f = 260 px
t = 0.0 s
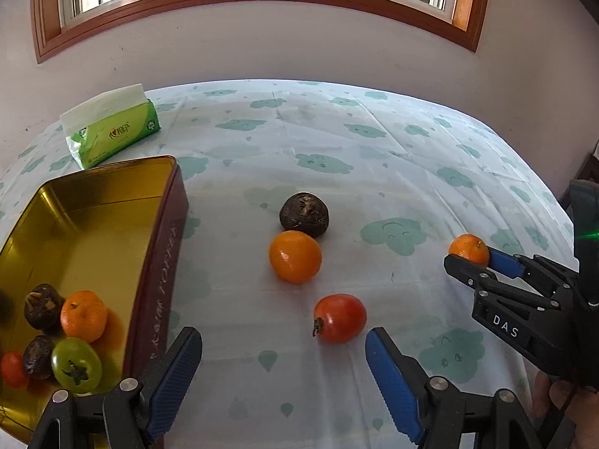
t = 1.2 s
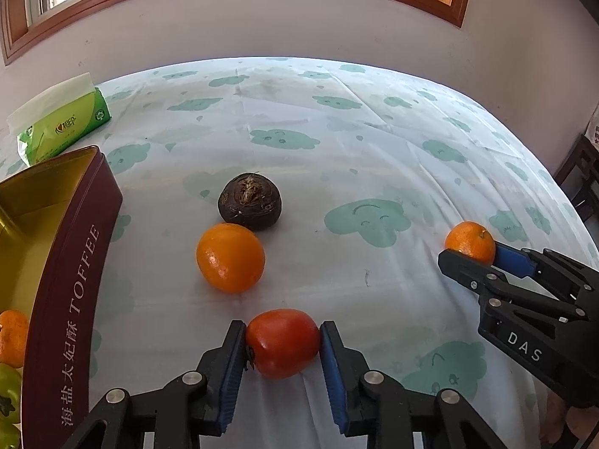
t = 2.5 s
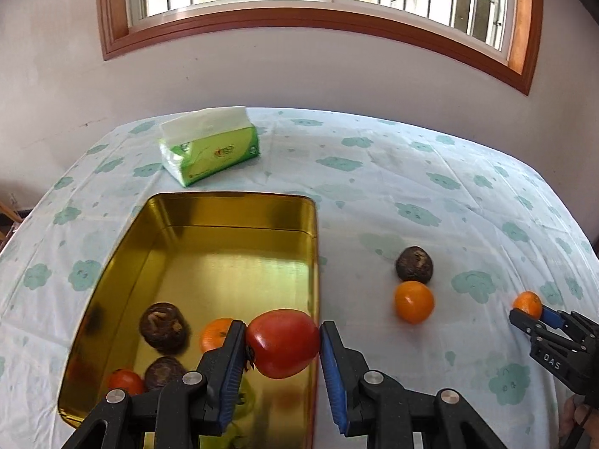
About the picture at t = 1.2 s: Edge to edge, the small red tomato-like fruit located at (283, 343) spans 3.1 centimeters.
